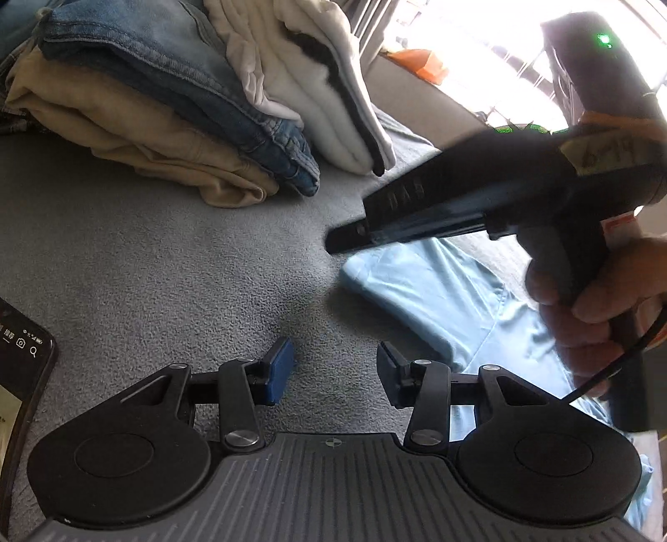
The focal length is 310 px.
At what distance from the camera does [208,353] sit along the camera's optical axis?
0.454 feet

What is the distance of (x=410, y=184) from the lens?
3.57 inches

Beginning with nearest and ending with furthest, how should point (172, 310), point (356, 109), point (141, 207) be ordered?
point (172, 310)
point (141, 207)
point (356, 109)

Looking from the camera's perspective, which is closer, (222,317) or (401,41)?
(222,317)

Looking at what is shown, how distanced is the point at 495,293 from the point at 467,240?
0.091 meters

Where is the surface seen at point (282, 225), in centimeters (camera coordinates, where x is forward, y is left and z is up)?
(23.3, 4.0, 3.7)

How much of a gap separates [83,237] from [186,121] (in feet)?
0.323

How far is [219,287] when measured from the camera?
0.167 m

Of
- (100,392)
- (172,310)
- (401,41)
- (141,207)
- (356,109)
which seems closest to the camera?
(100,392)

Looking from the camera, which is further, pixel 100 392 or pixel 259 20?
pixel 259 20

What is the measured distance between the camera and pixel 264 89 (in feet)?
0.644

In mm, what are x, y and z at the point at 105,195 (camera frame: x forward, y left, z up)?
(161, 152, 53)

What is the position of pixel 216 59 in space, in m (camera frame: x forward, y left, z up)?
(0.161, 0.079, 0.143)

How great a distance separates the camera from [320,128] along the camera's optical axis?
0.273 m

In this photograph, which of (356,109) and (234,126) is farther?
(356,109)

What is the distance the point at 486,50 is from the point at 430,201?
2172mm

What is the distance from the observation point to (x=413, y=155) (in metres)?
0.546

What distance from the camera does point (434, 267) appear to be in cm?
29.0

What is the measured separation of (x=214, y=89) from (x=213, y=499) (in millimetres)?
200

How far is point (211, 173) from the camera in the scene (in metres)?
0.207

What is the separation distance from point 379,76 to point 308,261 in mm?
1400

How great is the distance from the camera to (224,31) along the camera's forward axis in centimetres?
17.4

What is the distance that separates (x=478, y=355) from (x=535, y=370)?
100 millimetres
